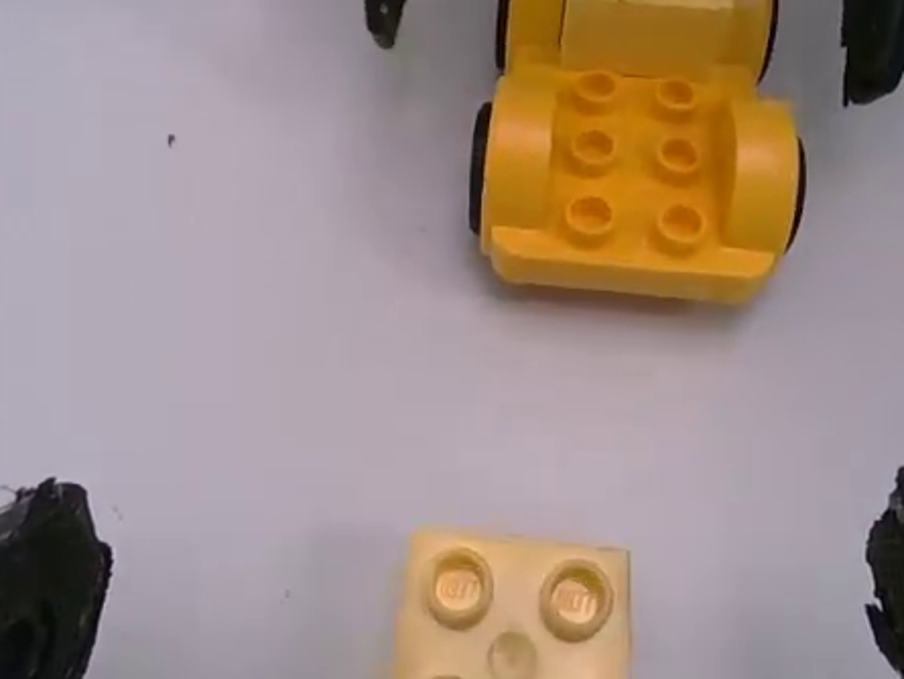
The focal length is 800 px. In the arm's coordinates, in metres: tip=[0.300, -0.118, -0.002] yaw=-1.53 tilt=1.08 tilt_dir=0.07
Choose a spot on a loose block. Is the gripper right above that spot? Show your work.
Loose block: at (514, 637)
Where the gripper would land: (489, 577)
Offset right in the image ≈ 0.003 m
Offset up in the image ≈ -0.008 m
Image right, in the arm's axes = (cos(yaw), sin(yaw)) = (cos(-1.53), sin(-1.53)) = (0.041, -0.999)
Image up, in the arm's axes = (-sin(yaw), cos(yaw)) = (0.999, 0.041)
Move = offset right * image right + offset up * image up = 0.003 * (0.041, -0.999) + (-0.008) * (0.999, 0.041) = (-0.008, -0.003) m
New position = tip + move = (0.300, -0.118) + (-0.008, -0.003) = (0.292, -0.121) m
Length of the move = sqrt((-0.008)^2 + (-0.003)^2) = 0.009 m
Lined up (within 0.02 m)? 0.009 < 0.02, so yes
